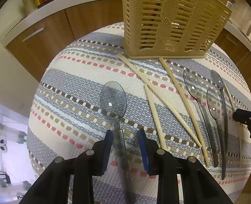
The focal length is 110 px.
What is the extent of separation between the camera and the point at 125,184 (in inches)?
3.96

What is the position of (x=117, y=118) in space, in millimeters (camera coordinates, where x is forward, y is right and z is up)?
(138, -11, -21)

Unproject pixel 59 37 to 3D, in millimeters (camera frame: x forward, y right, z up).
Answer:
(323, -277, 275)

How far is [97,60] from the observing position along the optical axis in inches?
6.95

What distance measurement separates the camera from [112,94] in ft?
0.495

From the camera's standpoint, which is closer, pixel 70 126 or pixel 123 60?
pixel 70 126

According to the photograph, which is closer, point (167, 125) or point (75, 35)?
point (167, 125)

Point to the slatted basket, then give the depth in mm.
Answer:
[171, 23], 106 mm

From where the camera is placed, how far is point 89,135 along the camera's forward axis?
13.0 cm

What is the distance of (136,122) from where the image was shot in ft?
0.443

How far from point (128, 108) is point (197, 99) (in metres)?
0.115

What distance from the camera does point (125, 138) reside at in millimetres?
128

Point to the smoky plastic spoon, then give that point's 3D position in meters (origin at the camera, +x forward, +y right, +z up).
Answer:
(113, 102), at (0.146, -0.016, -0.001)

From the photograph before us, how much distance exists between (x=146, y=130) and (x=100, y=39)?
203 millimetres

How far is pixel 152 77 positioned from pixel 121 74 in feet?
0.157

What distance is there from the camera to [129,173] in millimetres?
108

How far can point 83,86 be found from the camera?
15.7 cm

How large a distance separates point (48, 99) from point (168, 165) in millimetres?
195

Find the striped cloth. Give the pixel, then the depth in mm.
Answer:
[70,88], 157 mm

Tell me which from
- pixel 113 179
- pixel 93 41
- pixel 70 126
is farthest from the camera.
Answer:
pixel 93 41
